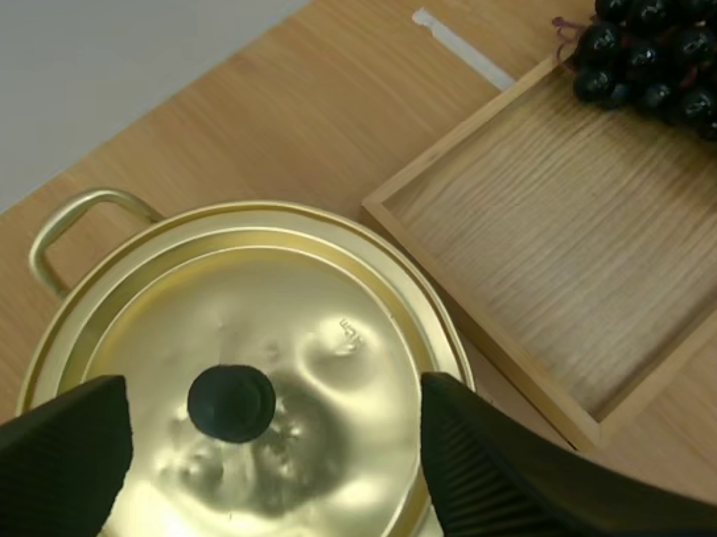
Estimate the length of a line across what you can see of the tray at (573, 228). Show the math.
Real size ≈ 15.7 cm
Edge pixels: (472, 116), (696, 349)
Size in the image = √((696 − 472)² + (349 − 116)²) = 323 px
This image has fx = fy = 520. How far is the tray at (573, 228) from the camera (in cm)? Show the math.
Depth = focal length × real size / size in the image = 520 × 15.7 / 323 = 25.3 cm
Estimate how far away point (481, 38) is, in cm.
33.0
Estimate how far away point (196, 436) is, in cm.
18.3
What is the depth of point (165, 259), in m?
0.210
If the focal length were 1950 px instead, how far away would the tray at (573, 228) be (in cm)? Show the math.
Depth = focal length × real size / size in the image = 1950 × 15.7 / 323 = 94.8 cm
